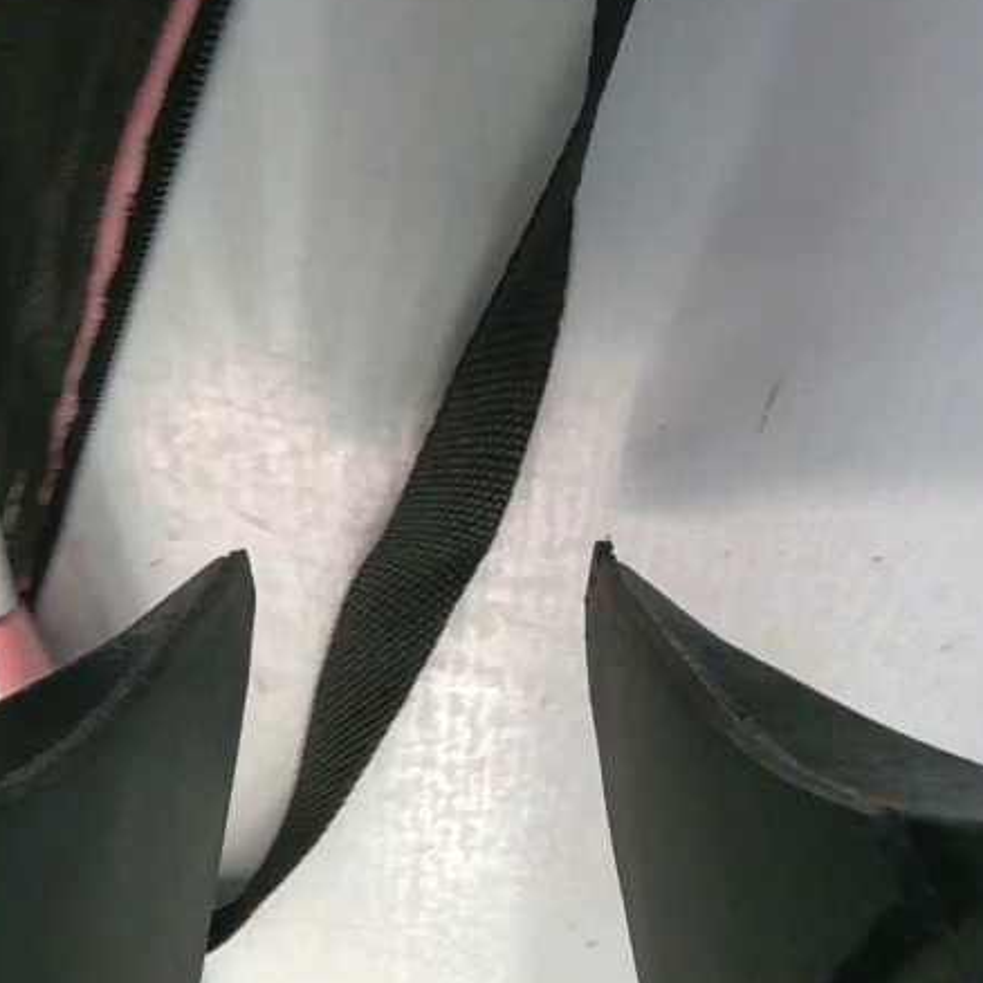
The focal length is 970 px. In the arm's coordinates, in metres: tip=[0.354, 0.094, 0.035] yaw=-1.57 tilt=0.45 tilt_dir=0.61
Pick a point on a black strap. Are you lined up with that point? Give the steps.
Black strap: pixel (423, 559)
Spot straight below the gripper: (450, 509)
Error right in the image ≈ -0.005 m
Error up in the image ≈ -0.012 m
Image right, in the arm's axes = (cos(yaw), sin(yaw)) = (cos(-1.57), sin(-1.57)) = (0.001, -1.000)
Image up, in the arm's axes = (-sin(yaw), cos(yaw)) = (1.000, 0.001)
Move = error right × image right + error up × image up = -0.005 × (0.001, -1.000) + (-0.012) × (1.000, 0.001) = (-0.012, 0.005) m
New position = tip + move = (0.354, 0.094) + (-0.012, 0.005) = (0.342, 0.099) m
Distance to move = √((-0.012)² + 0.005²) = 0.013 m
Lined up (within 0.02 m)? 0.013 < 0.02, so yes
